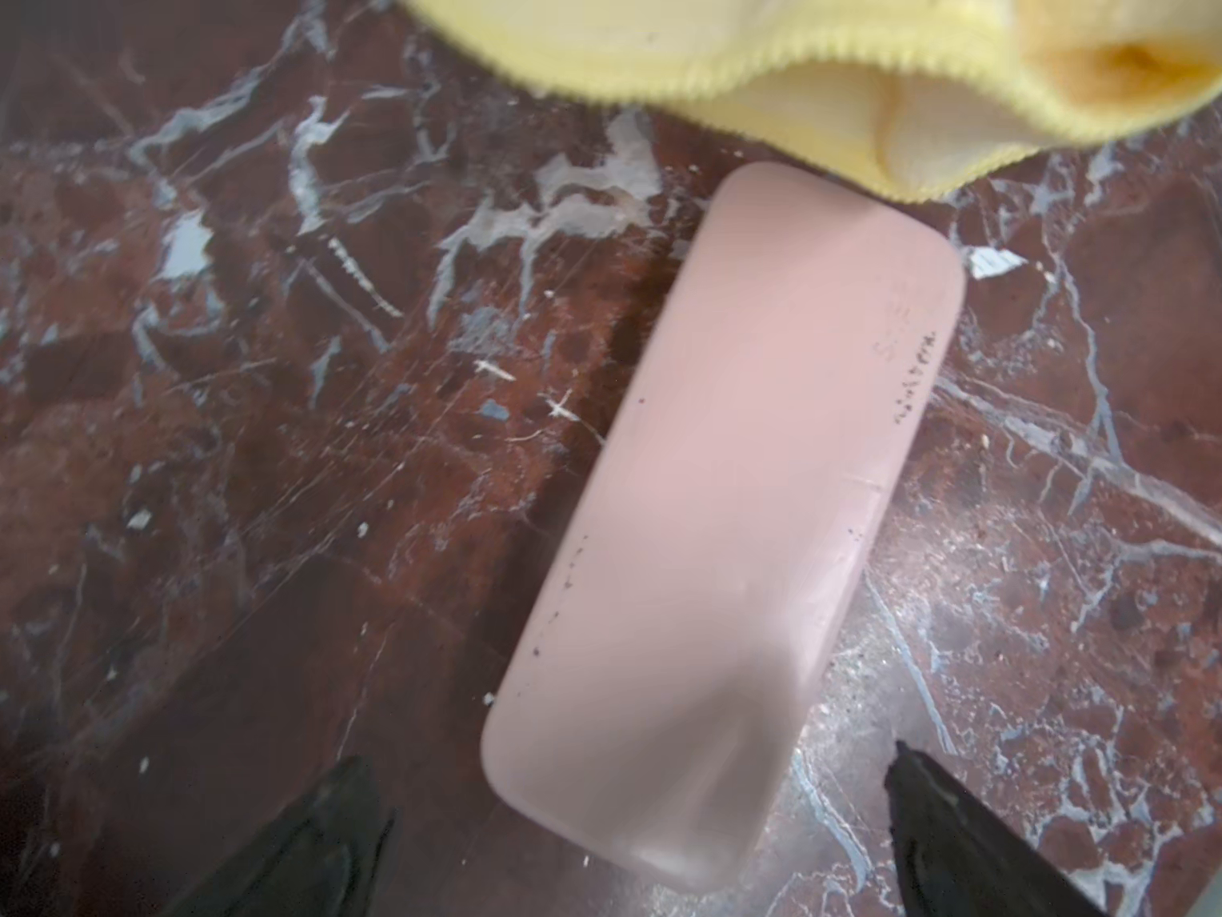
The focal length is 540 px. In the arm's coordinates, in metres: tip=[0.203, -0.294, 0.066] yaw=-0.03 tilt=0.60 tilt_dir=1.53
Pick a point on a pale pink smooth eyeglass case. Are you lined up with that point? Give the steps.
Pale pink smooth eyeglass case: at (674, 648)
Spot straight below the gripper: (632, 730)
Offset right in the picture ≈ 0.009 m
Offset up in the picture ≈ 0.017 m
Picture right, in the arm's axes = (cos(yaw), sin(yaw)) = (cos(-0.03), sin(-0.03)) = (1.000, -0.030)
Picture up, in the arm's axes = (-sin(yaw), cos(yaw)) = (0.030, 1.000)
Move = offset right * picture right + offset up * picture up = 0.009 * (1.000, -0.030) + 0.017 * (0.030, 1.000) = (0.010, 0.017) m
Target = tip + move = (0.203, -0.294) + (0.010, 0.017) = (0.213, -0.277) m
Length of the move = sqrt(0.010^2 + 0.017^2) = 0.01972 m
Lined up (within 0.02 m)? 0.01972 < 0.02, so yes
